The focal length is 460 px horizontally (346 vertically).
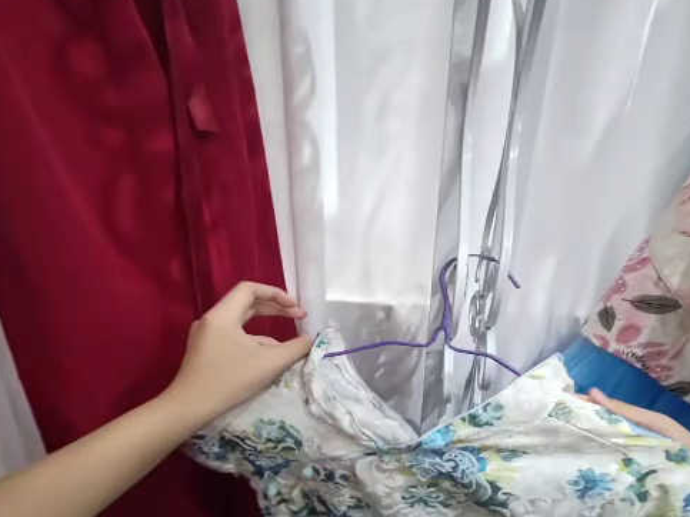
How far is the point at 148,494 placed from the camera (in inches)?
22.47

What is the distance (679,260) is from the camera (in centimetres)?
49.3

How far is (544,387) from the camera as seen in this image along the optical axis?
0.989 feet

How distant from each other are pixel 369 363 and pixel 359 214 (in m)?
0.332

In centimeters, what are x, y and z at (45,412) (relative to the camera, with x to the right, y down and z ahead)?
(-27.6, 19.3, 45.6)

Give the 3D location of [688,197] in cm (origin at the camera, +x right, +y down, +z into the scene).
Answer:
(39.9, -10.1, 50.6)

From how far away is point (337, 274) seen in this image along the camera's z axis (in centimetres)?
75.9

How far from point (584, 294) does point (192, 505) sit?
709 millimetres

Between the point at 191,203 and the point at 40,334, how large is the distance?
0.669ft

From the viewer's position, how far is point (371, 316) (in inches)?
29.86

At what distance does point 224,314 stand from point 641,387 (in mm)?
494

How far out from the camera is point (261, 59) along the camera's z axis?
2.384ft

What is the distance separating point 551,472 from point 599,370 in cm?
30.6

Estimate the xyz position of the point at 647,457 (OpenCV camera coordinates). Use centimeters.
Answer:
(21.4, 18.4, 26.1)

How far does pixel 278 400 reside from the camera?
1.281 feet

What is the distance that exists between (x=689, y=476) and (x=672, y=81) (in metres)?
0.636

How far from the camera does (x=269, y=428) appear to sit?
0.385 meters

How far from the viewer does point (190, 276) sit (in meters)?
0.510
